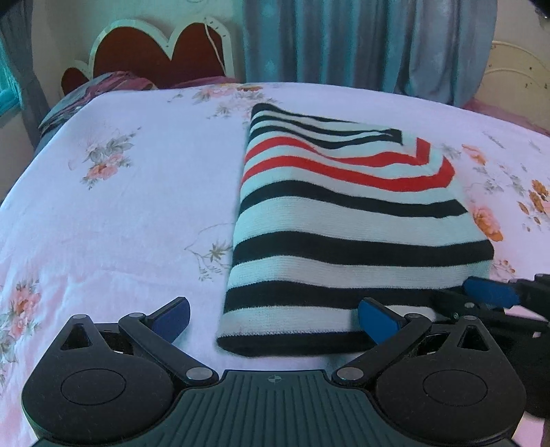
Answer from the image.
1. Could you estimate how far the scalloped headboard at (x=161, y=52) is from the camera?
About 46.2 in
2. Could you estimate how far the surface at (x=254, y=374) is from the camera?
About 2.5 in
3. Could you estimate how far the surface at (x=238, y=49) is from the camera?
About 47.5 in
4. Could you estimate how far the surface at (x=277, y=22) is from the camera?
About 41.1 in
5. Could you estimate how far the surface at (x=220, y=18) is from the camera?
About 41.7 in
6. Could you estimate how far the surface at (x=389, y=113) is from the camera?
About 16.3 in
